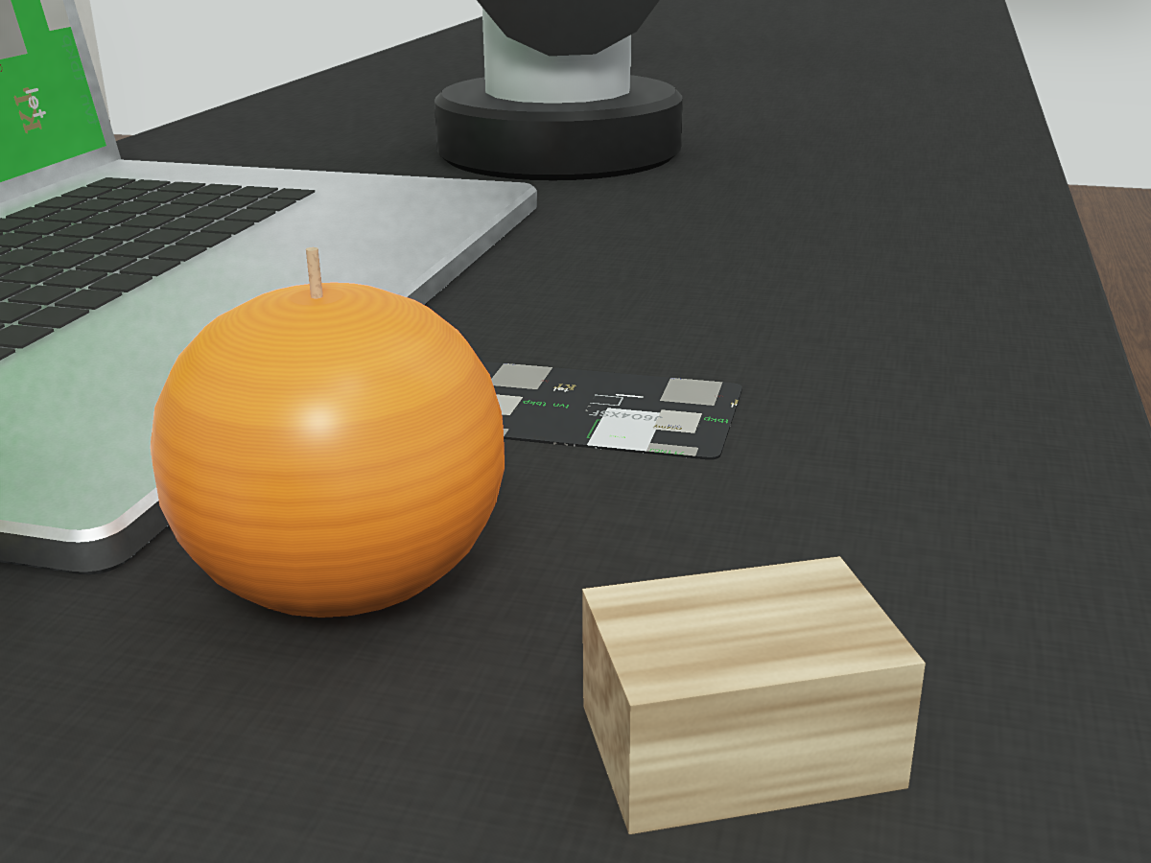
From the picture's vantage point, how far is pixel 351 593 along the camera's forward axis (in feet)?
0.803

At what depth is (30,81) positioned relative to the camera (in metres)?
0.573

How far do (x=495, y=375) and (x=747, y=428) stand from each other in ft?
0.281

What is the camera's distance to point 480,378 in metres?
0.257

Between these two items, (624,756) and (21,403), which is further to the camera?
(21,403)

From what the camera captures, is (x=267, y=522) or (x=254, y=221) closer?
(x=267, y=522)

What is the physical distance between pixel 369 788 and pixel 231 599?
2.93 inches

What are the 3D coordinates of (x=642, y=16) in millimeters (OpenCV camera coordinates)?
(33, -208, 610)

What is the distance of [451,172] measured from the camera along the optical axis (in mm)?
652

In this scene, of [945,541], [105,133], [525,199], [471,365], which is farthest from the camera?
[105,133]

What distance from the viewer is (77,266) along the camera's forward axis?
465 mm

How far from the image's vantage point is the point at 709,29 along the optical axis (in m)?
1.183

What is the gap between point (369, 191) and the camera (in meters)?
0.566

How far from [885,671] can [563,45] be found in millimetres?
472

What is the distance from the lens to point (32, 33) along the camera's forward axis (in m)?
0.575

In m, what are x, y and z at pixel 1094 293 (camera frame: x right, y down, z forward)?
(0.196, -0.052, 0.461)
